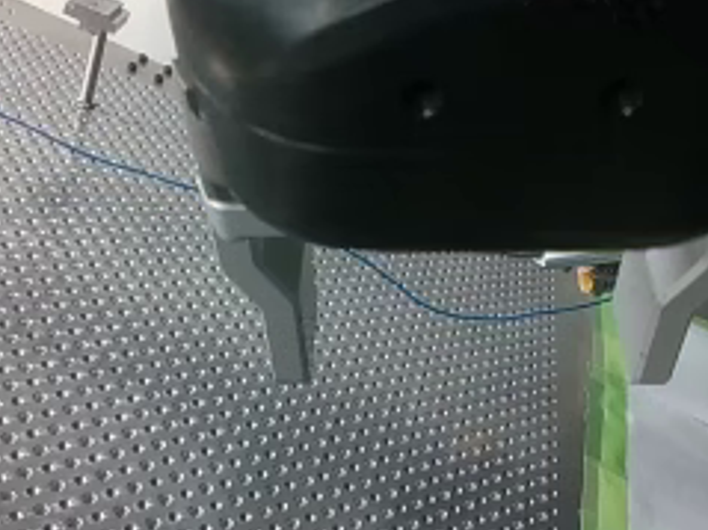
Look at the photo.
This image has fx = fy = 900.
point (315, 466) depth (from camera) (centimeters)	62.6
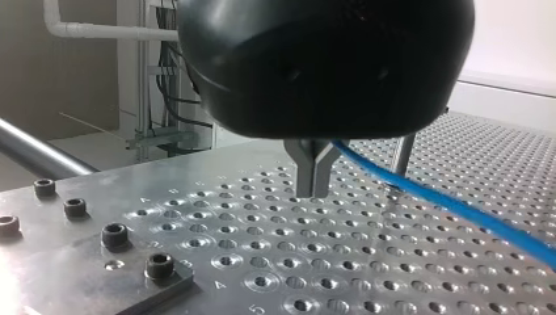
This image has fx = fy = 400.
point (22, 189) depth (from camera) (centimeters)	21.2
